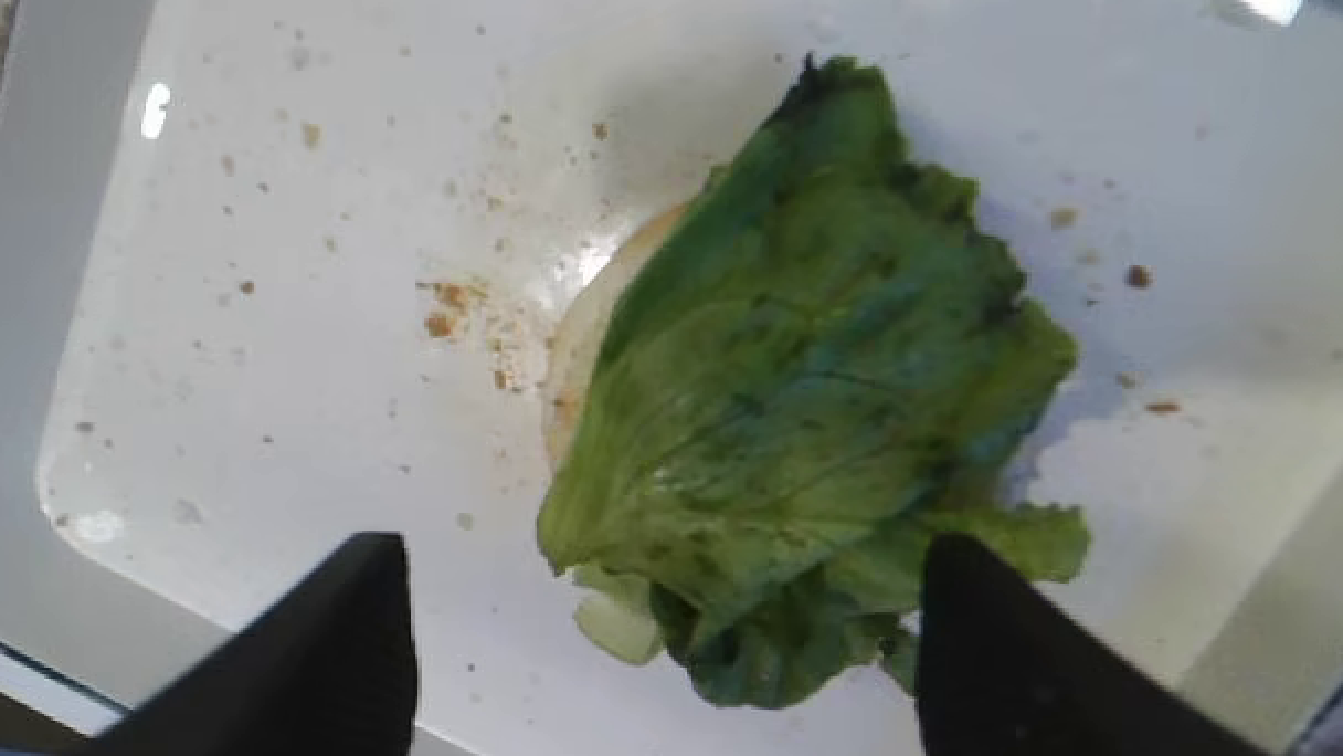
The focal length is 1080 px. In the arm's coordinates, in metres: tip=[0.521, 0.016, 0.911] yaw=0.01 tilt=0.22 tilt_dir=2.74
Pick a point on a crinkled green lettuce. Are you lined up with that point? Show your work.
Crinkled green lettuce: at (827, 365)
Where the gripper would land: (727, 452)
Error right in the image ≈ 0.014 m
Error up in the image ≈ 0.013 m
Image right, in the arm's axes = (cos(yaw), sin(yaw)) = (cos(0.01), sin(0.01)) = (1.000, 0.010)
Image up, in the arm's axes = (-sin(yaw), cos(yaw)) = (-0.010, 1.000)
Move = error right × image right + error up × image up = 0.014 × (1.000, 0.010) + 0.013 × (-0.010, 1.000) = (0.014, 0.013) m
New position = tip + move = (0.521, 0.016) + (0.014, 0.013) = (0.535, 0.029) m
Distance to move = √(0.014² + 0.013²) = 0.019 m
Lined up (within 0.02 m)? 0.019 < 0.02, so yes
